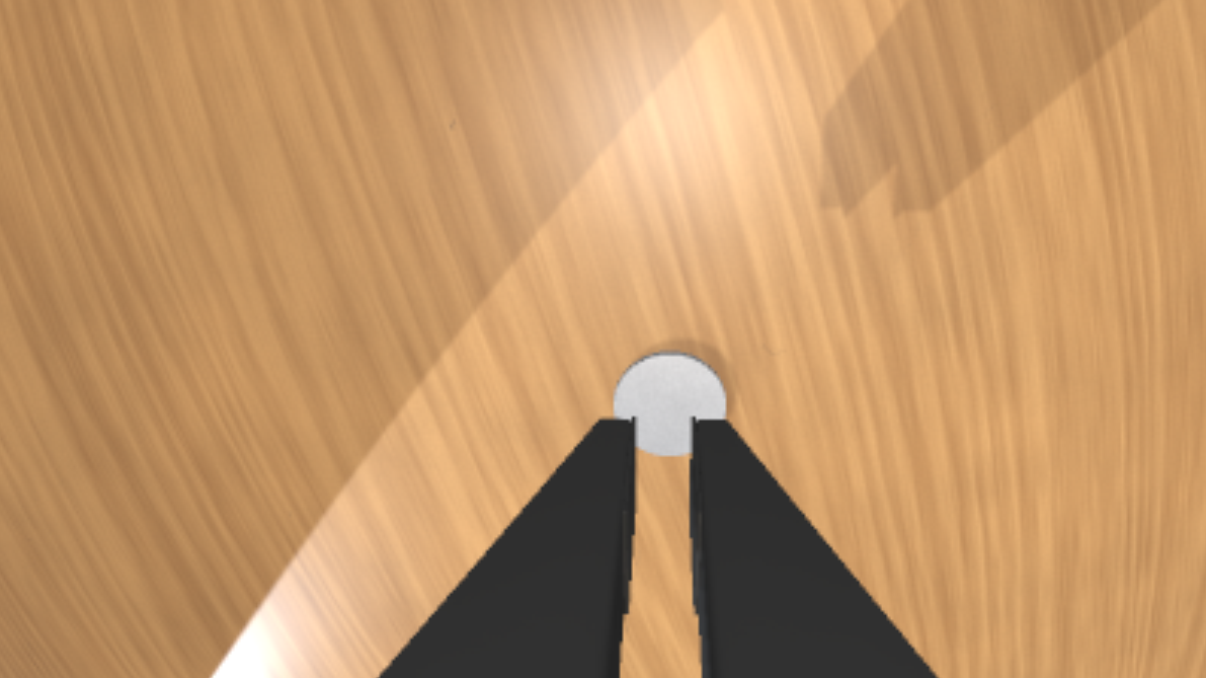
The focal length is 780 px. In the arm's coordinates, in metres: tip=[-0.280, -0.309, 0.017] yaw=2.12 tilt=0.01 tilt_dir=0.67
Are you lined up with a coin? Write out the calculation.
Coin: pixel (669, 399)
Where the gripper would land: (663, 393)
Gap right in the image ≈ 0.001 m
Gap up in the image ≈ -0.002 m
Image right, in the arm's axes = (cos(yaw), sin(yaw)) = (cos(2.12), sin(2.12)) = (-0.522, 0.853)
Image up, in the arm's axes = (-sin(yaw), cos(yaw)) = (-0.853, -0.522)
Move = gap right × image right + gap up × image up = 0.001 × (-0.522, 0.853) + (-0.002) × (-0.853, -0.522) = (0.001, 0.002) m
Goal = tip + move = (-0.280, -0.309) + (0.001, 0.002) = (-0.279, -0.307) m
Distance to move = √(0.001² + 0.002²) = 0.002 m
Lined up (within 0.02 m)? 0.002 < 0.02, so yes
